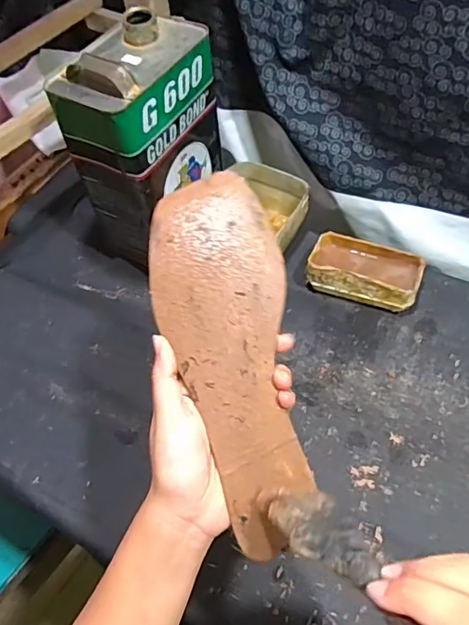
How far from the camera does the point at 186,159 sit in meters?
0.621

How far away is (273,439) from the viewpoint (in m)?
0.328

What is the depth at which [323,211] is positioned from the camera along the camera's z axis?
0.896 metres

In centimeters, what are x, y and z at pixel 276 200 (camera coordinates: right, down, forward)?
(5.6, -15.2, 70.7)

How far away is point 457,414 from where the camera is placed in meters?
0.553

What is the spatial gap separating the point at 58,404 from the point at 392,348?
38.1 centimetres

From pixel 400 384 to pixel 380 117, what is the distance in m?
0.384

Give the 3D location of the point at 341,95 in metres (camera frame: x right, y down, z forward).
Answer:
(0.153, -0.309, 0.746)

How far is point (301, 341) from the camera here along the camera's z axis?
62.8 cm

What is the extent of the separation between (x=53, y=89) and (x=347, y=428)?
456 millimetres

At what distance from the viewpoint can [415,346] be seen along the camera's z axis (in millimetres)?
591

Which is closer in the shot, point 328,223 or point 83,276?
point 83,276

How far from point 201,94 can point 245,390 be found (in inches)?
15.67

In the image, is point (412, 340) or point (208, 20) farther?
point (208, 20)

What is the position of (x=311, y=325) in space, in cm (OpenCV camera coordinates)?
(9.3, 1.6, 63.2)

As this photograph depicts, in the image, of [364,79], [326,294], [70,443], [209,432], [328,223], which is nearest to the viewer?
[209,432]

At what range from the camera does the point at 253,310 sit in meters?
0.333

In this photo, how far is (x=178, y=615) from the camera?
0.327 meters

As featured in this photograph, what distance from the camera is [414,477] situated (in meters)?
0.492

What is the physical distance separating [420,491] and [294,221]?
13.18 inches

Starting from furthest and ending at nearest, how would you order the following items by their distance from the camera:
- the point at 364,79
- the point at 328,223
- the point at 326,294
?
1. the point at 328,223
2. the point at 364,79
3. the point at 326,294

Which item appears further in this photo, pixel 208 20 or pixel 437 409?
pixel 208 20

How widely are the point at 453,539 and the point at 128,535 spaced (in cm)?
29.3
